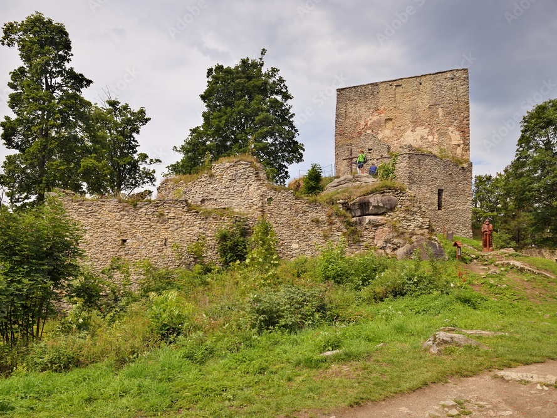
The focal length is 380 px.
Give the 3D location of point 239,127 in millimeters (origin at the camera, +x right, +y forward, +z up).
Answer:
(-2804, 27184, 5773)

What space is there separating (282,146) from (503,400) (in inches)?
954

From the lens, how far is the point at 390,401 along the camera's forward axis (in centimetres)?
504

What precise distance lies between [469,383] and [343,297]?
435cm

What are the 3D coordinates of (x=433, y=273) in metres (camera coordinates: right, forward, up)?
(4.29, 10.79, -1.79)

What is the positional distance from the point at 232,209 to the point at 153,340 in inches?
334

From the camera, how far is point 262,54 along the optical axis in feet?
95.7

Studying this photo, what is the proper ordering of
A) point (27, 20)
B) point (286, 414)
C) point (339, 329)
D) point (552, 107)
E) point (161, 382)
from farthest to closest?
point (552, 107)
point (27, 20)
point (339, 329)
point (161, 382)
point (286, 414)

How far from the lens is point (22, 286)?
773 centimetres

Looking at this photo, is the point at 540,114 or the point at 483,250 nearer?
the point at 483,250

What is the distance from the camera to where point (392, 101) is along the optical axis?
31.1 m

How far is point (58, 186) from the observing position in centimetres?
1996

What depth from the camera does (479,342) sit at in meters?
6.85

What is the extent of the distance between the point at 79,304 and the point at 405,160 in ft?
66.6

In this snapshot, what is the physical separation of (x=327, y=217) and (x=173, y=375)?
9.89 m

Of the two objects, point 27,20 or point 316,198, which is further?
point 27,20

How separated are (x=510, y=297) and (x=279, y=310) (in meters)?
6.27

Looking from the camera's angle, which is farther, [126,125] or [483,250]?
[126,125]

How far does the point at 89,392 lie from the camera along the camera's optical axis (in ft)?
18.1

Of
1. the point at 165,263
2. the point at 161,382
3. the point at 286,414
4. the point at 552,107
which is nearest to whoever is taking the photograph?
the point at 286,414

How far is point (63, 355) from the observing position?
6969mm

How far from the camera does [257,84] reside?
90.3ft

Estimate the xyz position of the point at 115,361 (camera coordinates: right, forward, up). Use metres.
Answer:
(-2.96, 6.91, -2.77)
